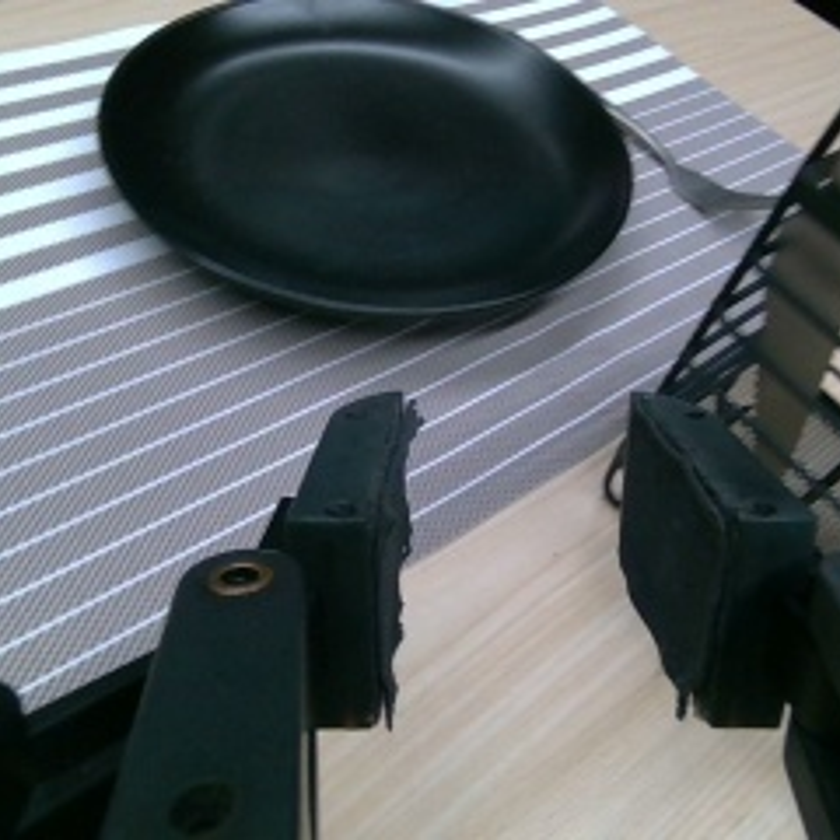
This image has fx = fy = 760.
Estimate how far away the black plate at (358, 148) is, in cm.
29.6
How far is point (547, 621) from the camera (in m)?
0.22
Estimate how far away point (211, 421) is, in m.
0.24
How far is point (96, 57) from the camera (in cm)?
34.5
